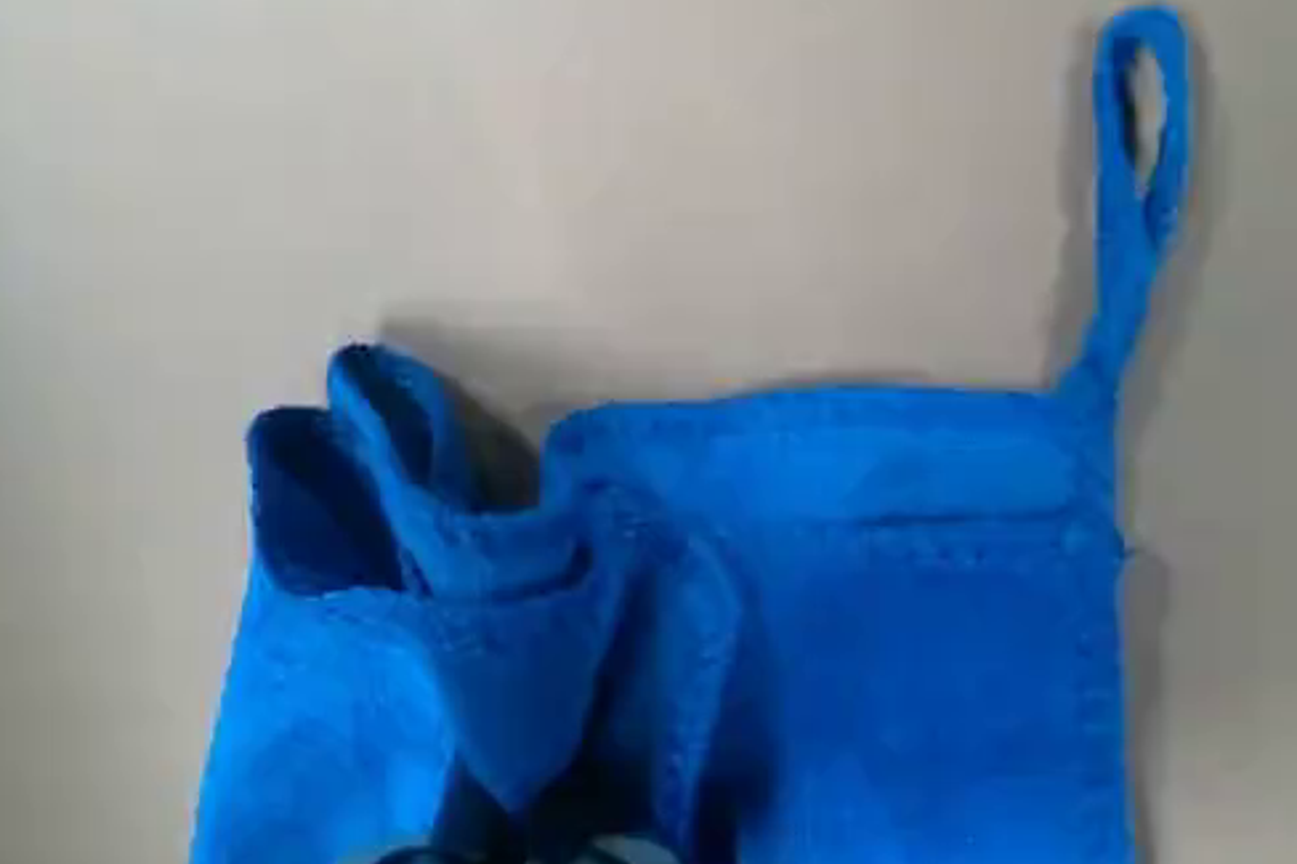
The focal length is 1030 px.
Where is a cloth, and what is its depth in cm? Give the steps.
Pixel: (809, 618)
Endpoints: (251, 481), (1113, 530)
Apparent size = sqrt((1113 - 251)^2 + (530 - 481)^2) = 863 px
Physical size ≈ 12.1 cm
Depth = focal length * physical size / apparent size = 1030 * 12.1 / 863 = 14.4 cm
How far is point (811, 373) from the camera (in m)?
0.141
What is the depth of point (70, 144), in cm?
18.8
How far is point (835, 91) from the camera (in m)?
0.137
